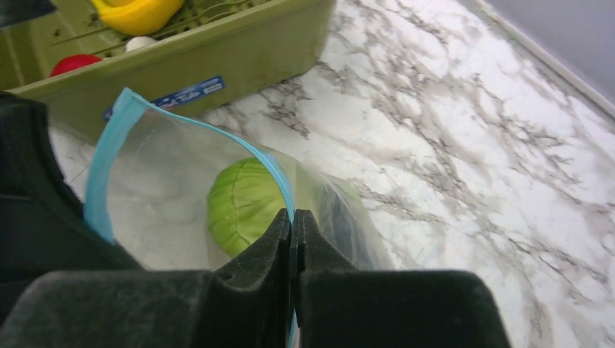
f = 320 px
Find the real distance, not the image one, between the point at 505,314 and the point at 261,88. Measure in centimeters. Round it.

Just about 40 centimeters.

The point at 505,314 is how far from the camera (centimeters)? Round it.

It's 36 centimeters away.

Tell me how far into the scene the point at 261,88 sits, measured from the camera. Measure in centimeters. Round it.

Close to 39 centimeters.

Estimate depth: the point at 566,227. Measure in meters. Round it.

The camera is 0.39 meters from the point at 566,227.

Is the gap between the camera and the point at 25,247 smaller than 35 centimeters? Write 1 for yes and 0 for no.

1

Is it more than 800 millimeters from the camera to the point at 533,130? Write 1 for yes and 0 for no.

0

